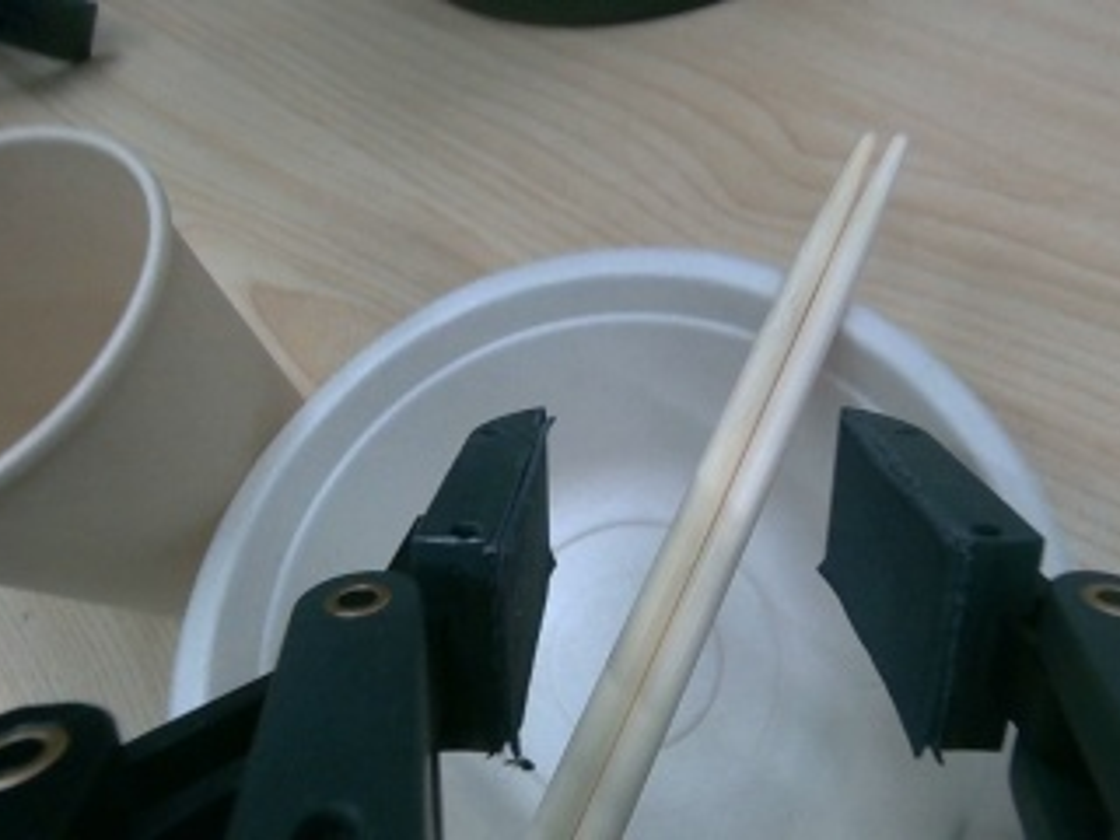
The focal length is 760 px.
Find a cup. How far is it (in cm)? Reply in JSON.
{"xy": [92, 393], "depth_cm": 9.9}
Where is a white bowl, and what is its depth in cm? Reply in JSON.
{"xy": [600, 337], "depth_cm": 15.0}
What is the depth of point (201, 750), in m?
0.06
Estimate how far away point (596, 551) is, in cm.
16.4
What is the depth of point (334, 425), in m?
0.14
